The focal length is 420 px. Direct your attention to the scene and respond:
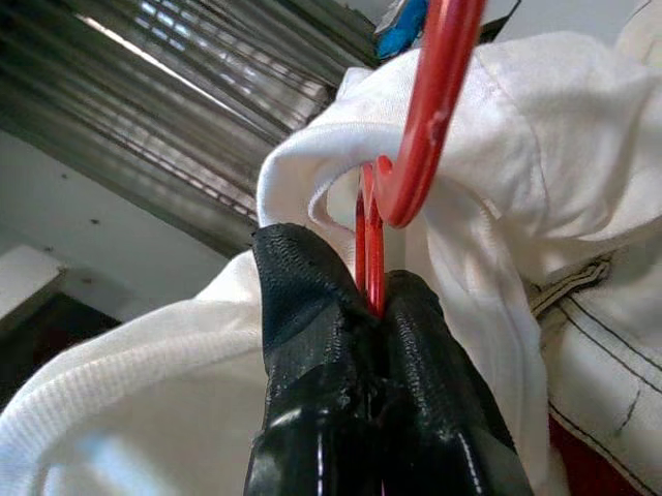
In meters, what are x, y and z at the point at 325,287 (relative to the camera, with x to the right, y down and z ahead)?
(-0.001, 0.008, 0.077)

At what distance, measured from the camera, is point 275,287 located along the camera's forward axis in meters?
0.079

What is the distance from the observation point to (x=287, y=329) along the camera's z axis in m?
0.074

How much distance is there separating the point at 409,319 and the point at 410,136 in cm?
3.4

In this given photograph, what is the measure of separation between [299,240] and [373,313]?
0.022 meters

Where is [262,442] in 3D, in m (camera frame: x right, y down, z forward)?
(-0.010, 0.028, 0.058)

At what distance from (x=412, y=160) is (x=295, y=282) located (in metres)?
0.036

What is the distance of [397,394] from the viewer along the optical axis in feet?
0.200

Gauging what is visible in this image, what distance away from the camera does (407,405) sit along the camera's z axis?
6.0 cm

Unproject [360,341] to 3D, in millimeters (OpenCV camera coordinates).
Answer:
(5, 15, 65)

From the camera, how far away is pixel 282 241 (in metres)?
0.086

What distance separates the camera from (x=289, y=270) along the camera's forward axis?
8.0 cm

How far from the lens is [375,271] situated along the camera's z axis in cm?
8.7

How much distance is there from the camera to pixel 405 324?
2.84 inches

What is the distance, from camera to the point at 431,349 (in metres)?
0.067
